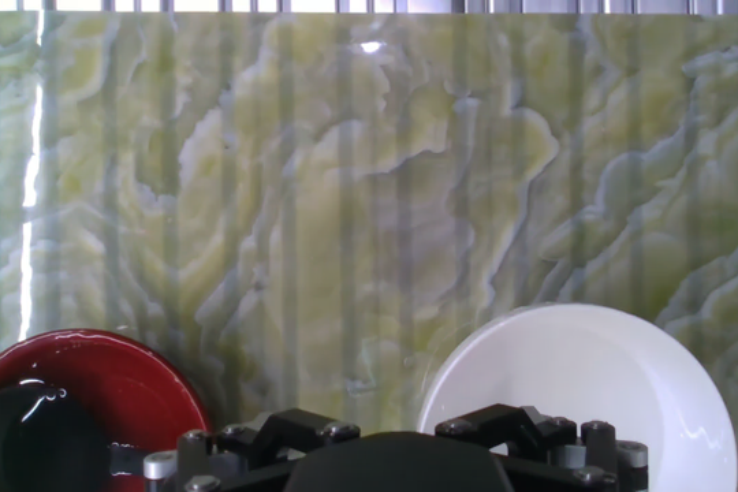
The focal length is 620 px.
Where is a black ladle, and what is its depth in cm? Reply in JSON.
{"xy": [43, 450], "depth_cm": 39.2}
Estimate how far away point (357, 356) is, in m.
0.426
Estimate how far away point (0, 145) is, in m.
0.421
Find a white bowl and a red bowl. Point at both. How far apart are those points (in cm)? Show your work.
White bowl: pixel (574, 360), depth ≈ 40.9 cm
Red bowl: pixel (140, 398), depth ≈ 40.6 cm
Gap in the image plane ≈ 28.7 cm
Depth gap = 40.9 − 40.6 = 0.3 cm
Total distance = √(gap in the image plane² + depth gap²) = √(28.7² + 0.3²) = 28.7 cm
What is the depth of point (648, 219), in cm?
43.0
